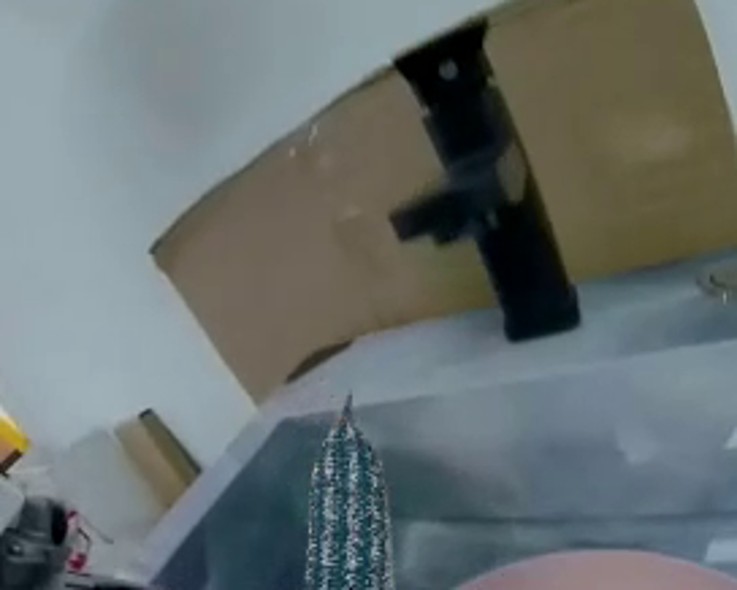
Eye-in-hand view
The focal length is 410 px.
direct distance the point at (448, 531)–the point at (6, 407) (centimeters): 182
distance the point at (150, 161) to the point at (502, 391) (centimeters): 47
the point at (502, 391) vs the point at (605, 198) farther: point at (605, 198)
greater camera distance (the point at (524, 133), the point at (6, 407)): point at (6, 407)
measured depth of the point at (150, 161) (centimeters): 46
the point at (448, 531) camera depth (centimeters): 27
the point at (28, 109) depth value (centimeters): 51
